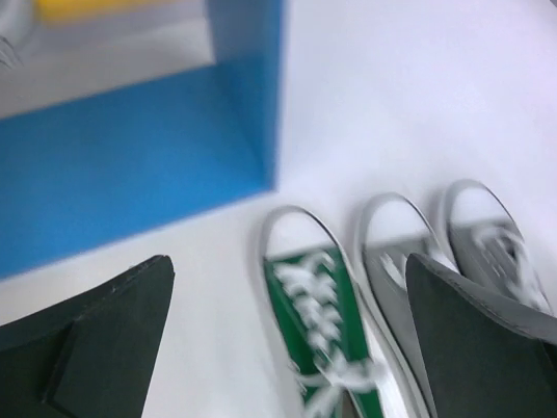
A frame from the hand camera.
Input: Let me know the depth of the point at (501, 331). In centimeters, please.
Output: Roughly 8 centimeters.
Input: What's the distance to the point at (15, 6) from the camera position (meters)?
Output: About 0.17 meters from the camera.
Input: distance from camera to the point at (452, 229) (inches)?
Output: Its depth is about 16 inches.
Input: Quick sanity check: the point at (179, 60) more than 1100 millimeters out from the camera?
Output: No
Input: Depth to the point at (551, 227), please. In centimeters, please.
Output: Estimated at 46 centimeters.
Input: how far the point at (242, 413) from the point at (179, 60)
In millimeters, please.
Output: Just about 430 millimeters.
